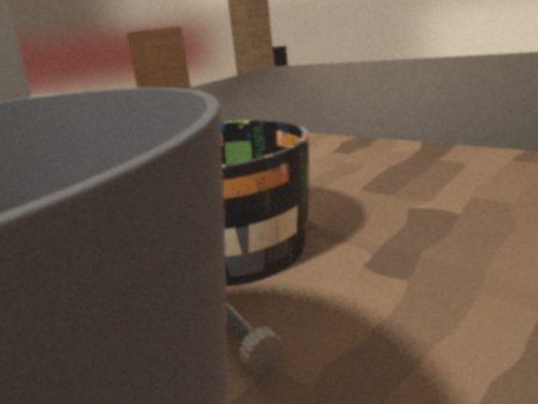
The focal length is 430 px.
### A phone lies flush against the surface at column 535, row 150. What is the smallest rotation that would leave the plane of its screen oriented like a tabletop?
1 degree

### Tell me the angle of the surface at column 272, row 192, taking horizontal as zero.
86 degrees

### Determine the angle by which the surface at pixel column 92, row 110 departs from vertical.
5 degrees

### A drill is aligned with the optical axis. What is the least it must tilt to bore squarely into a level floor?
67 degrees

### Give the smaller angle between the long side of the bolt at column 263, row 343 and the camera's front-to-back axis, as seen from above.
30 degrees

